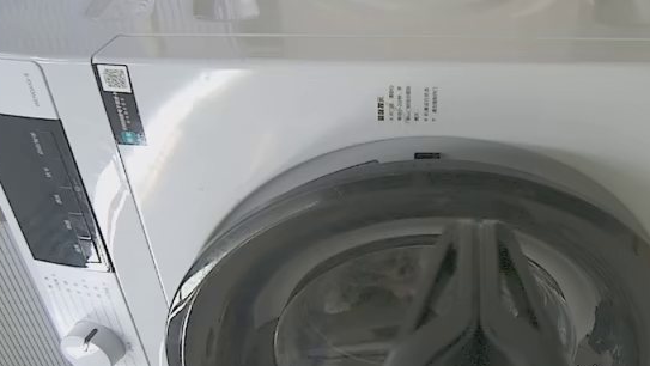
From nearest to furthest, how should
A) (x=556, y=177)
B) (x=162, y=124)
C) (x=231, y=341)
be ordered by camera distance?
(x=556, y=177), (x=162, y=124), (x=231, y=341)

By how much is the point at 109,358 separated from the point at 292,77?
352 mm

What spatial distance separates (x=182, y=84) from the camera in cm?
43.8

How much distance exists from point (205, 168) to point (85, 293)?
7.82 inches

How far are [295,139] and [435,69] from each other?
0.117 meters

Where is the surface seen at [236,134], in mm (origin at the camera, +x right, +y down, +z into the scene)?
(-62, -36, 453)

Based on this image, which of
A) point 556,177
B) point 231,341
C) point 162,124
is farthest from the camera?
point 231,341

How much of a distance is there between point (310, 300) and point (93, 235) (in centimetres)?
18.8

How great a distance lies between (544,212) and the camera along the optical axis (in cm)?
38.9

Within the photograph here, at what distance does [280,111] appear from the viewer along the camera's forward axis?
17.14 inches

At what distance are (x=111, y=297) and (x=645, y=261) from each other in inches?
18.11

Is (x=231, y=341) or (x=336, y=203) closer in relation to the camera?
(x=336, y=203)

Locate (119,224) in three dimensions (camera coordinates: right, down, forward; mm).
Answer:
(-164, 33, 531)

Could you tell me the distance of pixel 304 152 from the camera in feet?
1.481

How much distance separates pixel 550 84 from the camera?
388 millimetres

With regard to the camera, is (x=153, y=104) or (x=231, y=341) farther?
(x=231, y=341)

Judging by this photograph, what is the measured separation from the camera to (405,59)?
1.317 feet

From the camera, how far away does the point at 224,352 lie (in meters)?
0.543

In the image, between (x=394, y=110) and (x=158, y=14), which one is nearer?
(x=394, y=110)

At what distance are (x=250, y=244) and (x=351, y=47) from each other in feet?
0.531

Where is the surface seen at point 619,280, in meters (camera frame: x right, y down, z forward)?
(0.222, 0.076, 0.416)

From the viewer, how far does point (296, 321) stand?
1.772 ft

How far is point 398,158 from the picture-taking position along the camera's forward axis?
42.3cm
